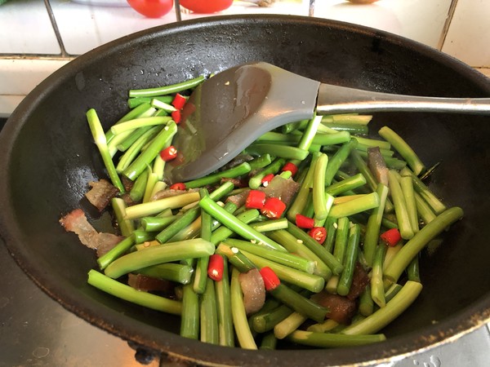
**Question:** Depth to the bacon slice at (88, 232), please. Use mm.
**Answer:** about 380mm

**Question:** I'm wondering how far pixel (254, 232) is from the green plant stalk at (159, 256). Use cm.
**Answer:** about 5.5cm

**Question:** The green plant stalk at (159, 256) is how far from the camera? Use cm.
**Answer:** about 35.4cm

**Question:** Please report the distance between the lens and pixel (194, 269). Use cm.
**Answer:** about 36.0cm

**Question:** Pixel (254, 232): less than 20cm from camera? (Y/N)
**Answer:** N

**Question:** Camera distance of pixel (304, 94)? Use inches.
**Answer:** about 15.7in

